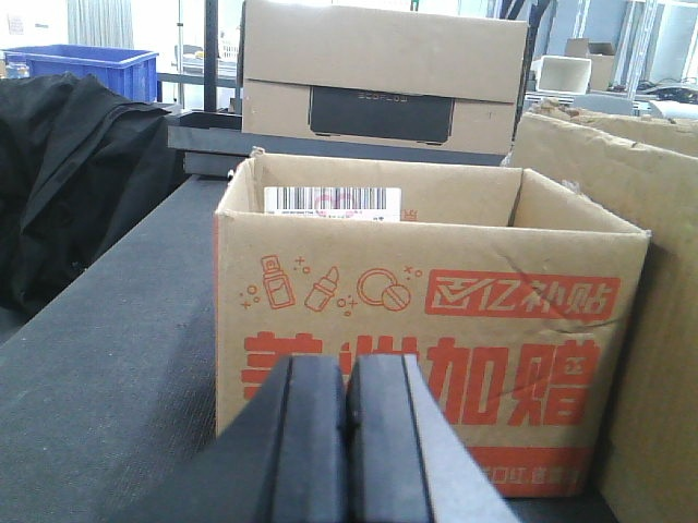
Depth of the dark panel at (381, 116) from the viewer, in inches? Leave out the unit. 35.0
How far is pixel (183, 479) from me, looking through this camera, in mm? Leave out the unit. 69
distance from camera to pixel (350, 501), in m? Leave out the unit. 0.070
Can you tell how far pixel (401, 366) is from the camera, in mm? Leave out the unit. 96
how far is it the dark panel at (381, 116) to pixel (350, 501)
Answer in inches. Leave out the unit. 33.6
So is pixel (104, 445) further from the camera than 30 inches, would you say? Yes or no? No
